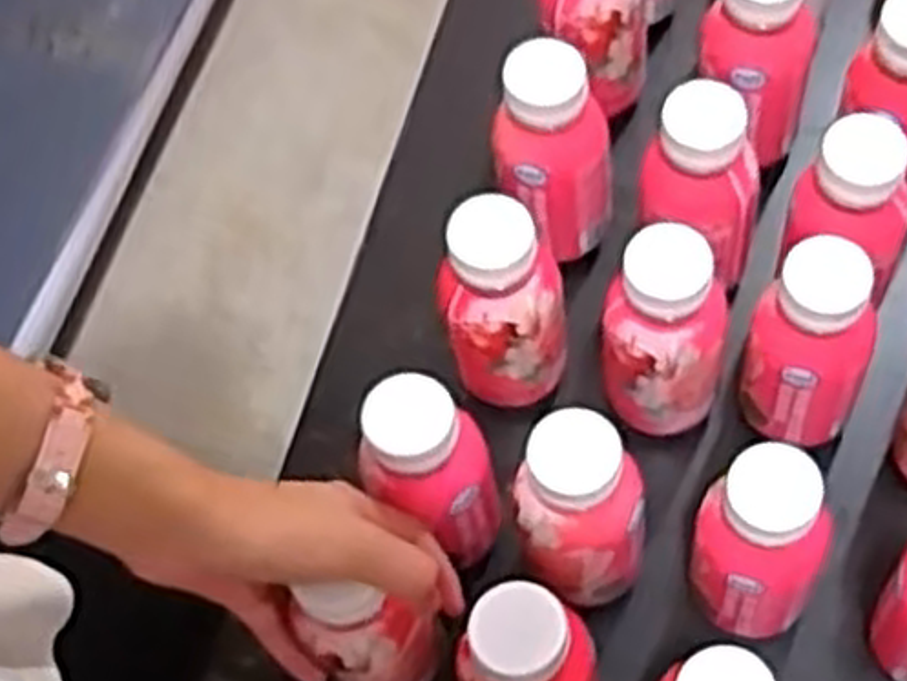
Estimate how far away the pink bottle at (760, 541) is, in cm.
57.3
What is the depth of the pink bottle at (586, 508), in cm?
57.6
